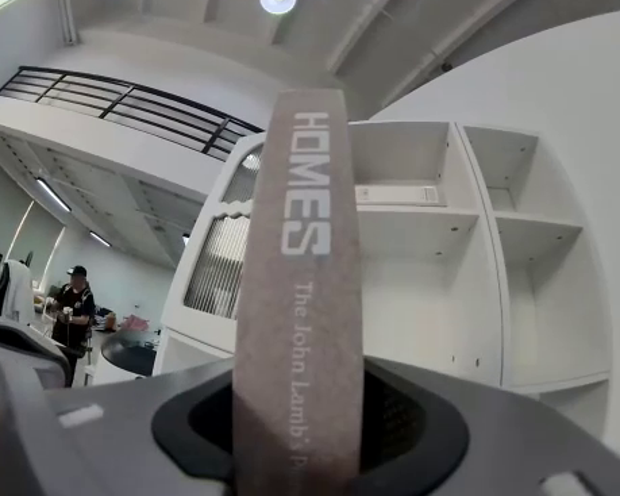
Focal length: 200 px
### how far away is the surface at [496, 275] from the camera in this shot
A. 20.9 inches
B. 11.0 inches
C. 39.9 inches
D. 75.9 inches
B.

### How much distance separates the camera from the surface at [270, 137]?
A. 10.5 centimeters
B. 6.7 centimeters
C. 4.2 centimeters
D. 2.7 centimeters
A.

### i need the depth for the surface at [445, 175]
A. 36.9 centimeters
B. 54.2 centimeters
B.

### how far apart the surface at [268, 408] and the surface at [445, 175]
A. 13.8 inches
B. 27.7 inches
B.

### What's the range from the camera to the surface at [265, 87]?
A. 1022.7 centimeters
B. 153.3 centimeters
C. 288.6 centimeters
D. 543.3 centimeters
C.

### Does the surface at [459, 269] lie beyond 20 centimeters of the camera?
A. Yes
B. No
A.

